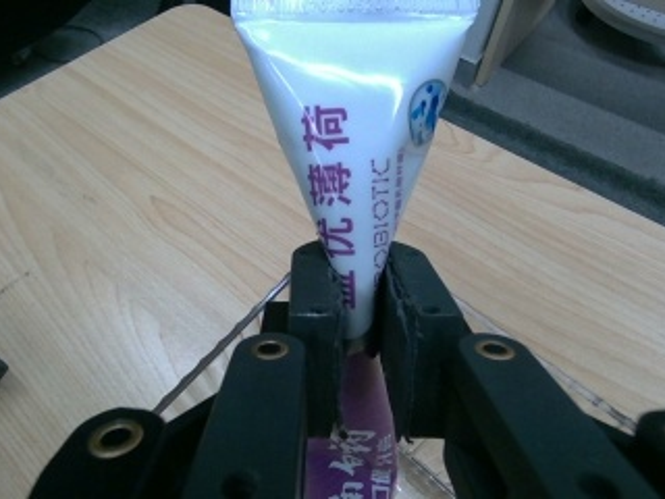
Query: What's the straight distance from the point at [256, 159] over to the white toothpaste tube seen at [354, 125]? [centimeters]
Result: 23.3 cm
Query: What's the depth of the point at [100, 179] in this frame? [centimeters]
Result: 28.3 cm
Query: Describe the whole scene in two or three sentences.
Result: A white tube with purple Chinese characters and a round blue logo is pinched between the black jaws of a gripper, with its purple end pointing toward the camera. Behind it is a light wood-grain tabletop, and parts of something clear with shiny edges show behind the jaws. Past the table's edge, a grey area is visible in the background.
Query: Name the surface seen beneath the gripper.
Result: A light wood-grain tabletop
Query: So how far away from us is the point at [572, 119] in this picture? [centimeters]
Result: 125.8 cm
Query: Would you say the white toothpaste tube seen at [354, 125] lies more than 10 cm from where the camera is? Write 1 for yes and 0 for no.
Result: 0
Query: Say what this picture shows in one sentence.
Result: A black gripper is holding a white and purple tube with Chinese lettering above a light wooden surface.
